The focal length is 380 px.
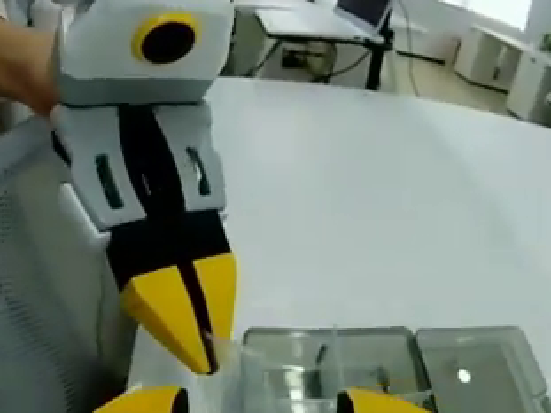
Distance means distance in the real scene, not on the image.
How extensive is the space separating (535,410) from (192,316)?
0.868 feet

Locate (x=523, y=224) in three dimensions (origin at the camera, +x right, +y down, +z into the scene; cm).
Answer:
(34.7, 2.1, 44.2)

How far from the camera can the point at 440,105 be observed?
31.10 inches

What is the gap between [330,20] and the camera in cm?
92.4

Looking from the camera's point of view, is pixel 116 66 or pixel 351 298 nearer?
pixel 116 66

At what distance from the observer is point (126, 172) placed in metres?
0.151

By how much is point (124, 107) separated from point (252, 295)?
19.8 centimetres

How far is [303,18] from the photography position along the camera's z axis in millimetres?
901

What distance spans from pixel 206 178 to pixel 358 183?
32.6 cm

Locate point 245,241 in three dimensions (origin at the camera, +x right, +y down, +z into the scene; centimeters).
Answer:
(-2.9, 3.4, 36.0)

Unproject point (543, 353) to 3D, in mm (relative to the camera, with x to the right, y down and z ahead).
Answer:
(259, 137, 272)

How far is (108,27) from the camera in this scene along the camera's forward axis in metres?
0.119

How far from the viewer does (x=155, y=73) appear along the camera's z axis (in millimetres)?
149

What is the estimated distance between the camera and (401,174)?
1.634 ft

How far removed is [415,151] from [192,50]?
49.6 centimetres

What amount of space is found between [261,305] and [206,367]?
166mm

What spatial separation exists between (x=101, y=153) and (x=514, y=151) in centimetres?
75.7

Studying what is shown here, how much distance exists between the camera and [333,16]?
97.7 centimetres

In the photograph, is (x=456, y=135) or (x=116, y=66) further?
(x=456, y=135)

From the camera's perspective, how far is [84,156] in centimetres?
14.2

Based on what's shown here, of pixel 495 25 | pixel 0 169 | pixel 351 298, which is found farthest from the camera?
pixel 495 25

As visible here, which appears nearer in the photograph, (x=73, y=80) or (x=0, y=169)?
(x=73, y=80)

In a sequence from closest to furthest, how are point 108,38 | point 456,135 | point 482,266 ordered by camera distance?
1. point 108,38
2. point 482,266
3. point 456,135
